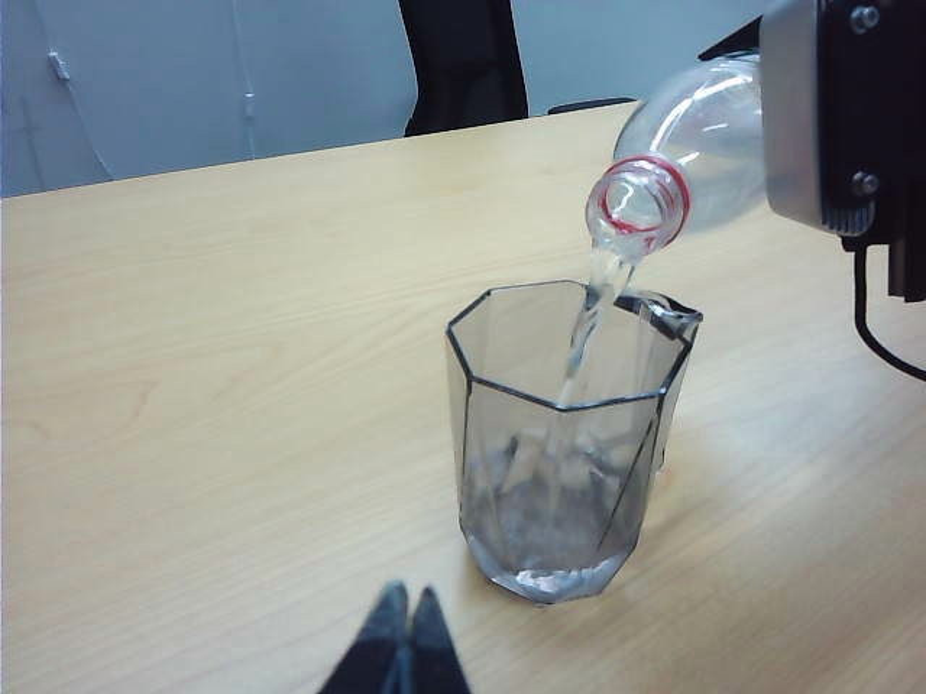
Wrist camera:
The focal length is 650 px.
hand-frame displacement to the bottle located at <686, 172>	right by 8.1 cm, up by 2.2 cm, forward by 16.5 cm
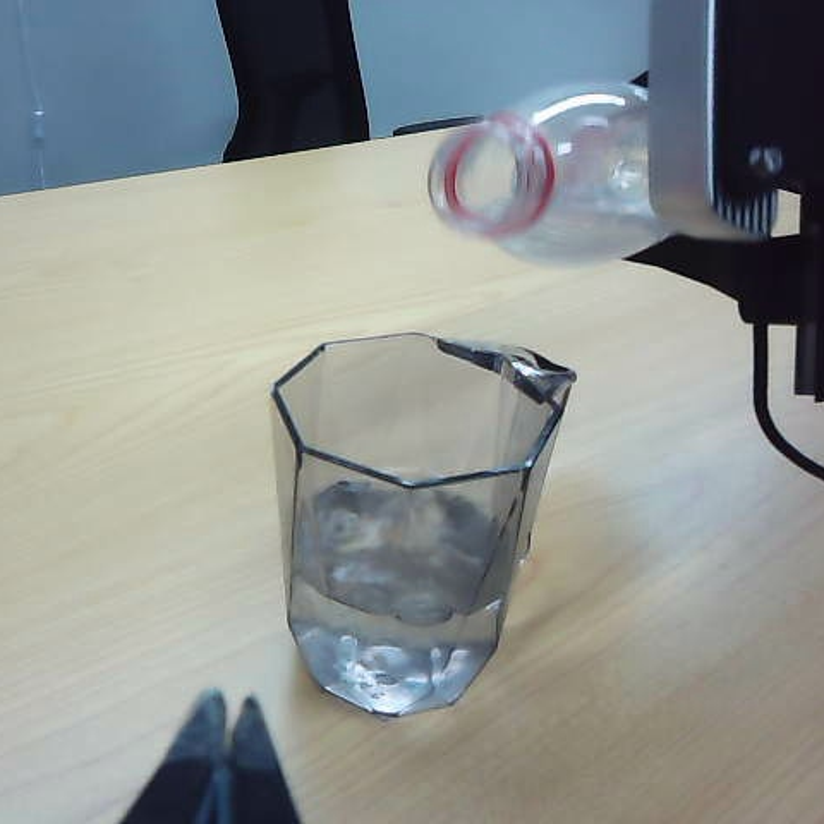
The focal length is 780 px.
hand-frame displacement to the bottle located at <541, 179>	right by 7.5 cm, up by 2.9 cm, forward by 16.5 cm
